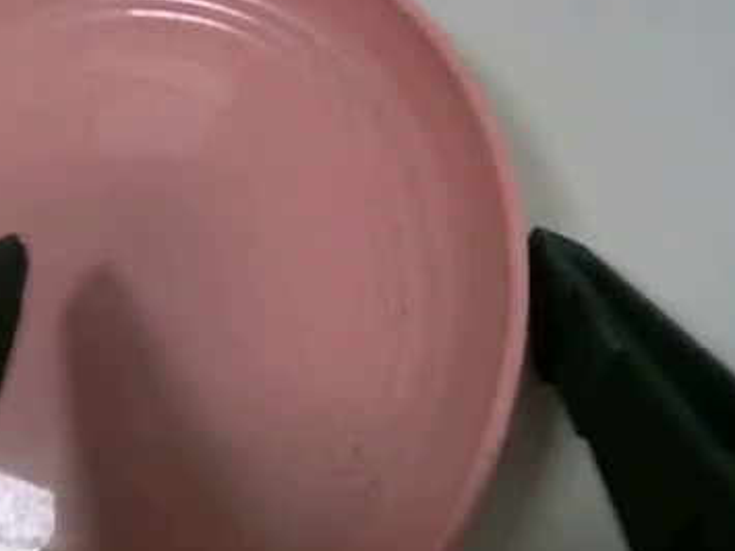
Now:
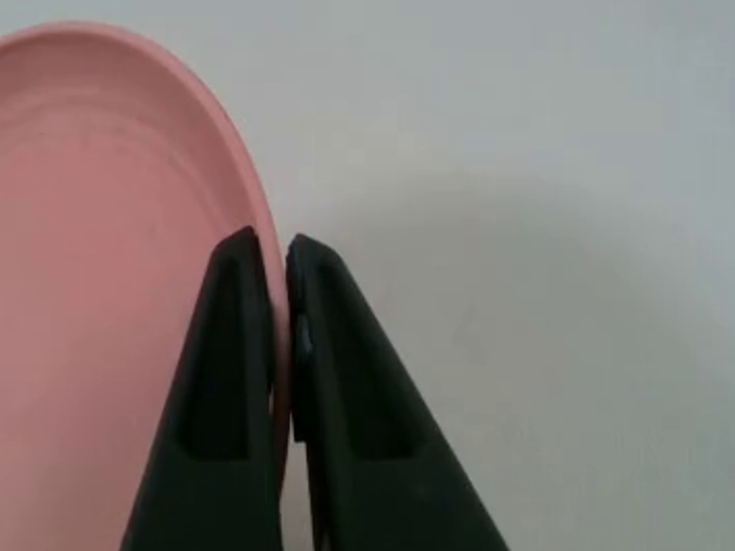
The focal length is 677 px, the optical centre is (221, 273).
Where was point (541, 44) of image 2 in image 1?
out of view
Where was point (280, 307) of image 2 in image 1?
on the gripper
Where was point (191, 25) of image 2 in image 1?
out of view
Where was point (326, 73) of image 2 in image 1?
out of view
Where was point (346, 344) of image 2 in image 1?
on the gripper
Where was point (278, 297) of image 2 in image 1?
on the gripper
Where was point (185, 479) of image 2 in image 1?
on the gripper
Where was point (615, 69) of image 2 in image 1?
out of view
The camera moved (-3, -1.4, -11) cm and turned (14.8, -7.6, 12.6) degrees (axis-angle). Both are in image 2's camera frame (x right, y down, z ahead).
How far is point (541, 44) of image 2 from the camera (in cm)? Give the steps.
Same point in image 1: out of view, so can't triangulate
Depth ~ 27.8 cm
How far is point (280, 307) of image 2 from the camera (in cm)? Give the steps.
Same point in image 1: it moves with the camera, so can't triangulate
Depth ~ 10.5 cm
